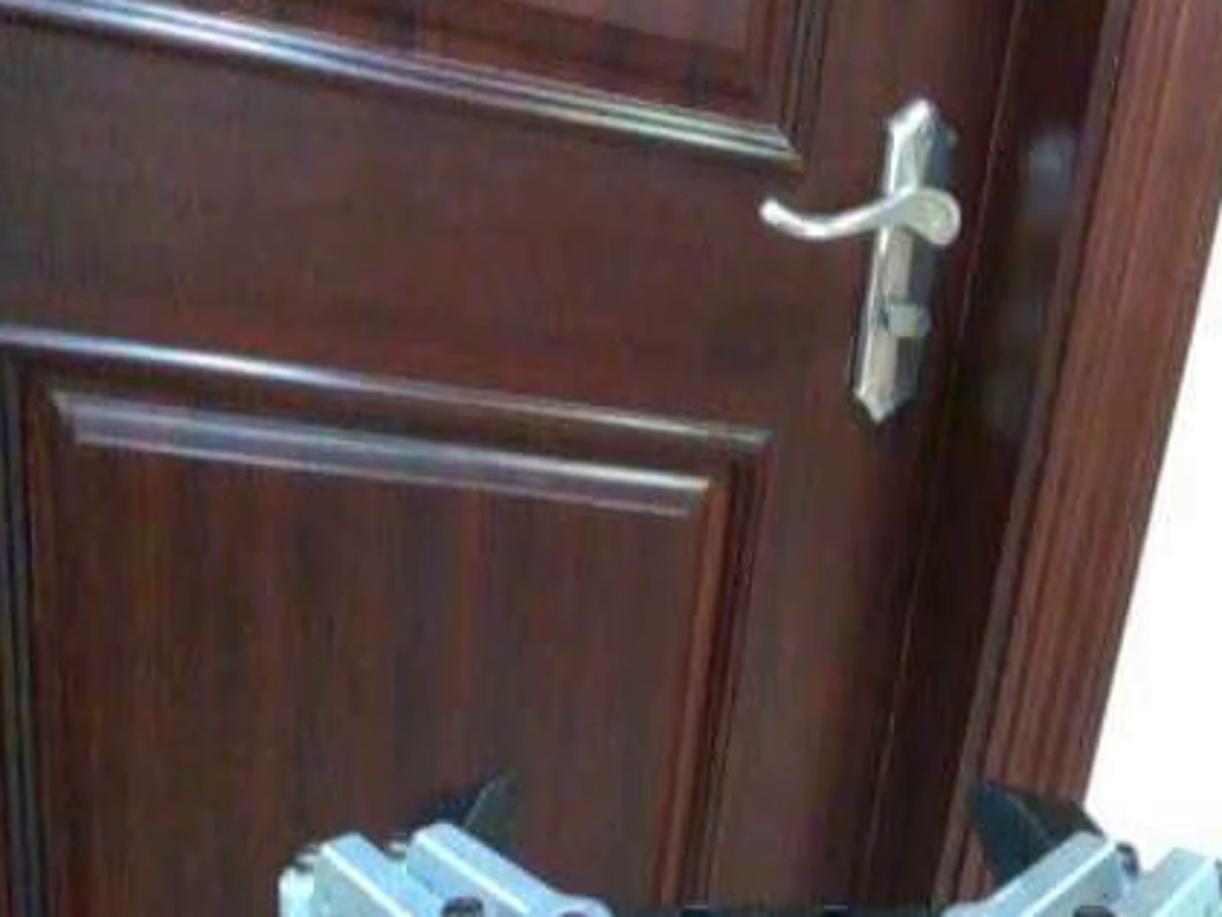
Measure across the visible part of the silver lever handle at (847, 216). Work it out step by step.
Physical size ≈ 11.8 cm
Edges: (761, 216), (959, 216)
Apparent size = 959 − 761 = 198 px
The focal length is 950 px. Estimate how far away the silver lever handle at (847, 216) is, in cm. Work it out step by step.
Distance = focal length × physical size / apparent size = 950 × 11.8 / 198 = 56.6 cm
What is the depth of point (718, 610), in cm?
65.1
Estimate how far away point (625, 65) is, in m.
0.562
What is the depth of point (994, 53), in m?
0.588
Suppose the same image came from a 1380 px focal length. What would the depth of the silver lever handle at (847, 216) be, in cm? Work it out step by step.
Distance = focal length × physical size / apparent size = 1380 × 11.8 / 198 = 82.2 cm
